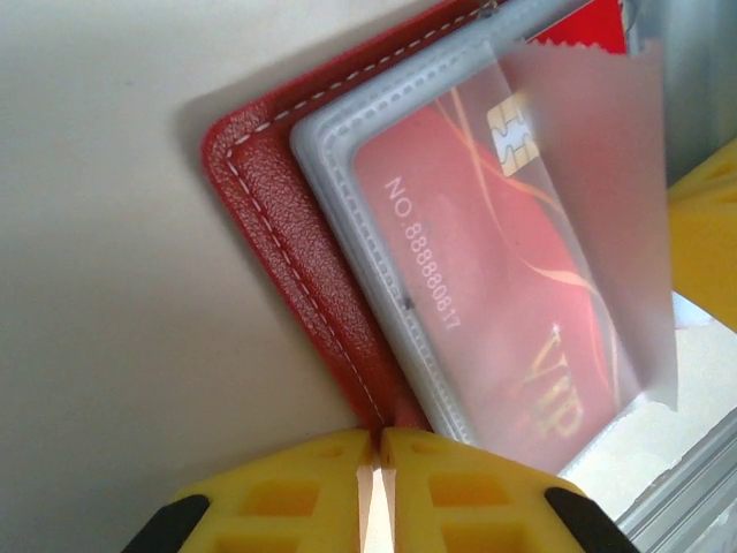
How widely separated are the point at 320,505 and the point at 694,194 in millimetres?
86

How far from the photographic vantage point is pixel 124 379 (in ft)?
0.20

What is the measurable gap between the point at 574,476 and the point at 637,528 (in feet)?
0.26

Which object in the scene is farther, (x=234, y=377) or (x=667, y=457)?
(x=667, y=457)

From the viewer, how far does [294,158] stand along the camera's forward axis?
0.204ft

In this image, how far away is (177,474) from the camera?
7.1 centimetres

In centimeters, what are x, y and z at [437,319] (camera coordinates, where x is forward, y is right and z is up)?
(7.7, 1.1, -0.7)

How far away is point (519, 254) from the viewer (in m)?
0.08

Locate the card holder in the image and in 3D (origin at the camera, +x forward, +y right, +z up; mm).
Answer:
(274, 213), at (63, -13, 9)

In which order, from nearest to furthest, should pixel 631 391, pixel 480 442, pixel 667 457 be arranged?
pixel 480 442
pixel 631 391
pixel 667 457

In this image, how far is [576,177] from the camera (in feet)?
0.26

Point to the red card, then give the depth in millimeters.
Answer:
[460,247], 75 millimeters

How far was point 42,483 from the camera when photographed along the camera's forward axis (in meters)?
0.06

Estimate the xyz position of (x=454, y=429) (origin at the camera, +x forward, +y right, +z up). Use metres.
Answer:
(0.085, 0.016, -0.029)

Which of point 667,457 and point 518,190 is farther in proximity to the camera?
point 667,457

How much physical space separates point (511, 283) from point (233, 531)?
0.194ft

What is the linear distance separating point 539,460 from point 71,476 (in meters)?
0.09

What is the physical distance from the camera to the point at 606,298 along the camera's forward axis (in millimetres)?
95

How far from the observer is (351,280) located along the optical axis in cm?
7.2
